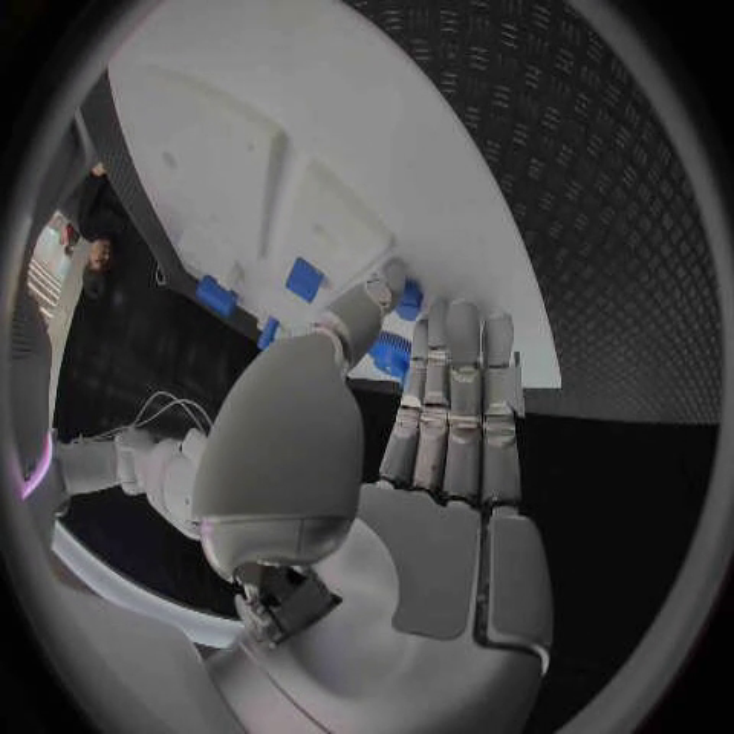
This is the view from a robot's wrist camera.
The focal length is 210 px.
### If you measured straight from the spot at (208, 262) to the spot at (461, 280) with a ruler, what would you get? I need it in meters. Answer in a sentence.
A string stretched from the spot at (208, 262) to the spot at (461, 280) would measure 0.276 m.

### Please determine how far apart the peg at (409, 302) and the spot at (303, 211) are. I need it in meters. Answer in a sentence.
The spot at (303, 211) lies at a distance from the peg at (409, 302) of about 0.072 m.

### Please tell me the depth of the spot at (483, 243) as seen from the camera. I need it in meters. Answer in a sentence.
The picture puts the spot at (483, 243) at a depth of 0.079 m.

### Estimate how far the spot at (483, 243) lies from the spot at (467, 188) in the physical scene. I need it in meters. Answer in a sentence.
Between the spot at (467, 188) and the spot at (483, 243), the distance is 0.024 m.

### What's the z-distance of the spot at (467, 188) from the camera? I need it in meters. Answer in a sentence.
In camera coordinates, the spot at (467, 188) has a depth of 0.064 m.

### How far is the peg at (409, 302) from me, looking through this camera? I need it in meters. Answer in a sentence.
The camera is separated from the peg at (409, 302) by 0.119 m.

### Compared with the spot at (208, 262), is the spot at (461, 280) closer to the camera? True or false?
true

